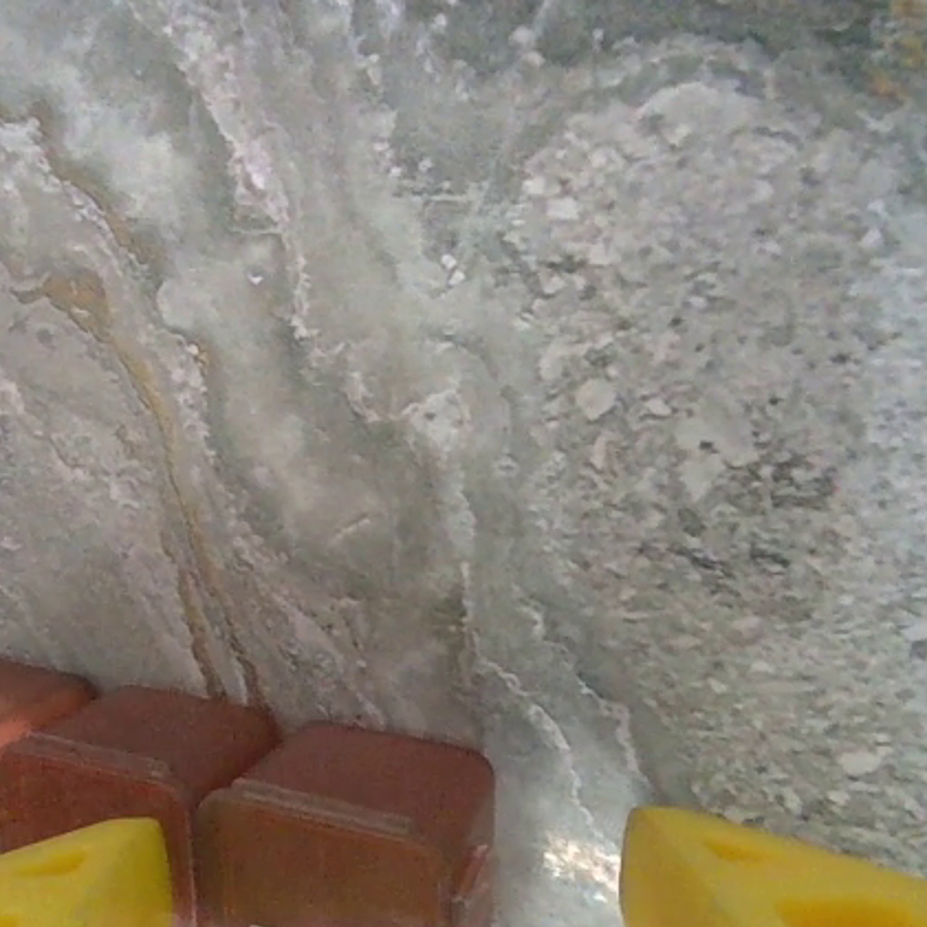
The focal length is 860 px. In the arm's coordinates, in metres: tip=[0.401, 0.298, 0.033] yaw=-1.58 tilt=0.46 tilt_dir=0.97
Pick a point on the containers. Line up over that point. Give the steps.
Containers: at (346, 884)
Going straight down, the gripper lands at: (395, 855)
Gap right in the image ≈ -0.001 m
Gap up in the image ≈ 0.002 m
Image right, in the arm's axes = (cos(yaw), sin(yaw)) = (cos(-1.58), sin(-1.58)) = (-0.009, -1.000)
Image up, in the arm's axes = (-sin(yaw), cos(yaw)) = (1.000, -0.009)
Move = gap right * image right + gap up * image up = -0.001 * (-0.009, -1.000) + 0.002 * (1.000, -0.009) = (0.002, 0.001) m
Target = tip + move = (0.401, 0.298) + (0.002, 0.001) = (0.403, 0.299) m
Length of the move = sqrt(0.002^2 + 0.001^2) = 0.002 m
Already lined up (within 0.02 m)? 0.002 < 0.02, so yes
